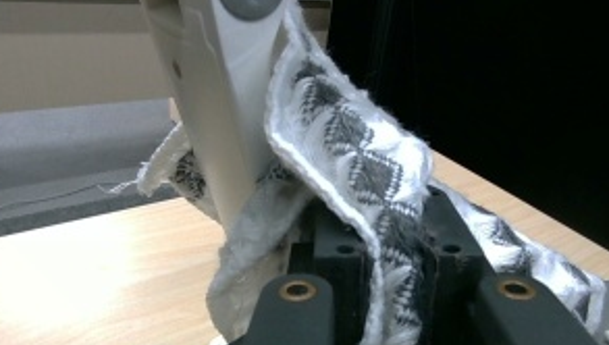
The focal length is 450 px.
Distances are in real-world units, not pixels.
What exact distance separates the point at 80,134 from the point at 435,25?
5.482ft

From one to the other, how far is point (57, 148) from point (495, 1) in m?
1.834

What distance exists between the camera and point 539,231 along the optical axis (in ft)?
1.758

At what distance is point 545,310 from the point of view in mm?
63

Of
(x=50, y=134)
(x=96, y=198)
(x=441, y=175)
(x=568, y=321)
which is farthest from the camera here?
(x=50, y=134)

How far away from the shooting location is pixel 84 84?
153.0cm

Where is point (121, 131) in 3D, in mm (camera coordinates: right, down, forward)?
(-870, -192, 2247)

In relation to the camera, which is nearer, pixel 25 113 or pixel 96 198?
pixel 96 198

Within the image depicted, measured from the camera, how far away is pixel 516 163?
1272 mm

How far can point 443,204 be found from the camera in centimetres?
9.5

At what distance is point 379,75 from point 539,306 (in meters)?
1.568

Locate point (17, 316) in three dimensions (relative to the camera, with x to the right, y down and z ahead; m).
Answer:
(-0.223, 0.113, 0.366)

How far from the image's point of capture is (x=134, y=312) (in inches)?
14.89

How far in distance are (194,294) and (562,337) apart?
0.378 metres

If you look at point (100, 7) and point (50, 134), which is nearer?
point (100, 7)

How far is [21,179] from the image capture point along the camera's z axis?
1797 millimetres

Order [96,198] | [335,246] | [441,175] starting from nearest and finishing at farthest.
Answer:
[335,246], [441,175], [96,198]

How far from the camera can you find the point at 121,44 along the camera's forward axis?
1.522m

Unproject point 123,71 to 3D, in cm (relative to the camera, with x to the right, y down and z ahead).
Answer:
(-59.9, -33.6, 157.2)

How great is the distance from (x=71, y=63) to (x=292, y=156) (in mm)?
1601

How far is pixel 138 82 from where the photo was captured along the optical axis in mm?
1612

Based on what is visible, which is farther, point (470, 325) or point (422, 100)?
point (422, 100)

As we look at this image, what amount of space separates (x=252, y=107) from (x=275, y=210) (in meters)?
0.022
